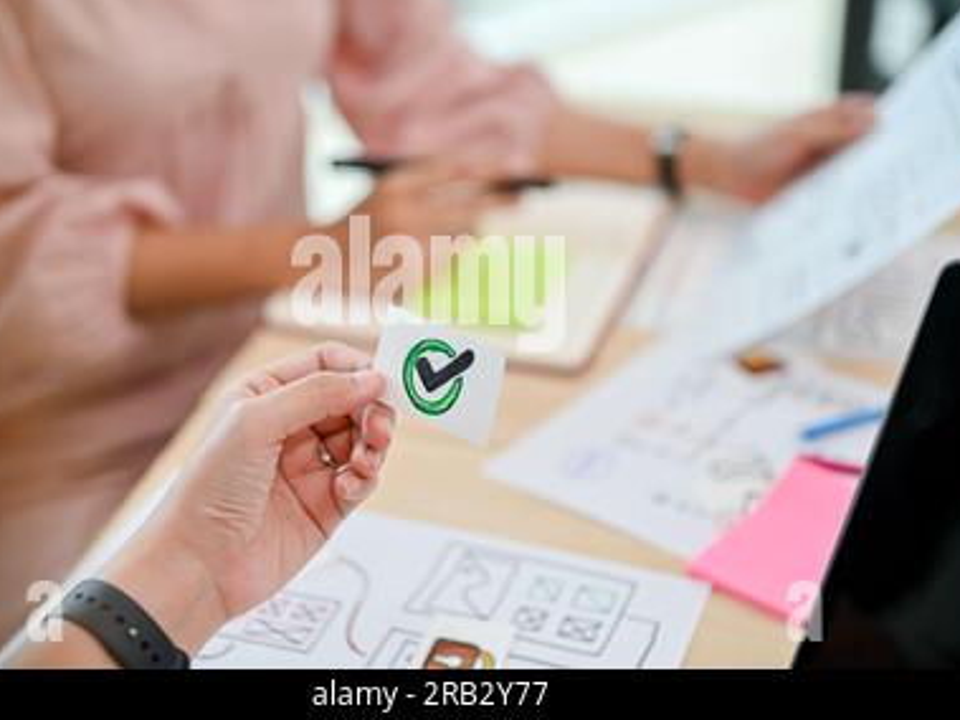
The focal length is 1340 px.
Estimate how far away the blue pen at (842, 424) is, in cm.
75.0
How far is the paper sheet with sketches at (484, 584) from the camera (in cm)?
61.4
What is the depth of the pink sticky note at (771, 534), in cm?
64.2
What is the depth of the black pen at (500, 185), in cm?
102.4
